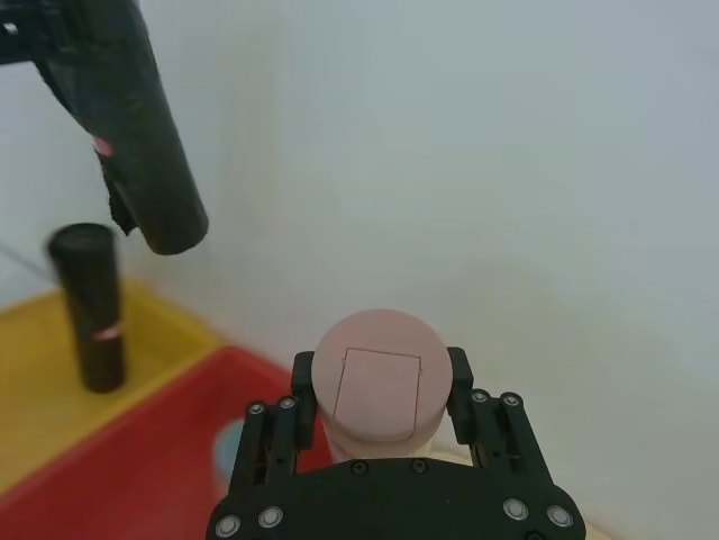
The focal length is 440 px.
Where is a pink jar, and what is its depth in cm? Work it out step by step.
Position in the image: (381, 394)
Edge pixels: (313, 389), (452, 377)
Size in the image = sqrt((452 - 313)**2 + (389 - 377)**2) = 140 px
True size ~ 4.8 cm
Distance = focal length * true size / size in the image = 440 * 4.8 / 140 = 15.1 cm
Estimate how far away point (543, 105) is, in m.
0.25
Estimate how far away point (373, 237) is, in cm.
33.8
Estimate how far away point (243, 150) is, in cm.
36.4
